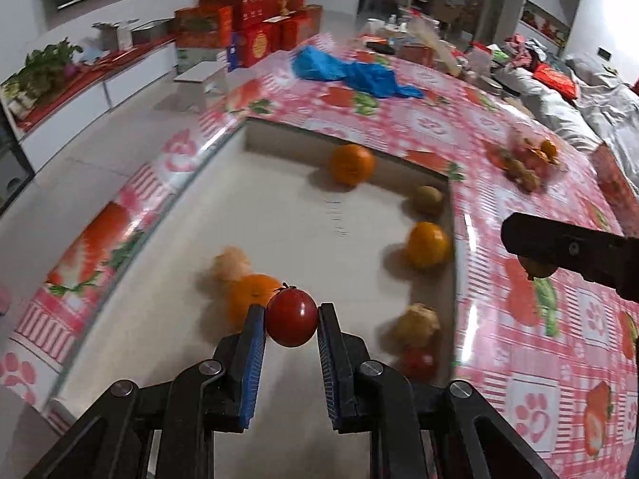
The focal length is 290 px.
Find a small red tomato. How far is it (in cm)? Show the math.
Position in the image: (290, 311)
Opposite edges: (274, 340), (308, 295)
Span in pixels = sqrt((308 - 274)^2 + (340 - 295)^2) = 56 px
Real span: about 2.3 cm
Depth = focal length * real span / span in pixels = 290 * 2.3 / 56 = 11.9 cm
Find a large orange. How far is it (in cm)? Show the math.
Position in the image: (350, 164)
Opposite edges: (330, 157), (372, 171)
Span in pixels = sqrt((372 - 330)^2 + (171 - 157)^2) = 44 px
Real span: about 4.0 cm
Depth = focal length * real span / span in pixels = 290 * 4.0 / 44 = 26.4 cm
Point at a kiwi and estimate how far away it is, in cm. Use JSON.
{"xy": [427, 198], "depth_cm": 24.5}
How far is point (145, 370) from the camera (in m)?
0.156
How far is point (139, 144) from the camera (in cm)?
116.5
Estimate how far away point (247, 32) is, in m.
1.572
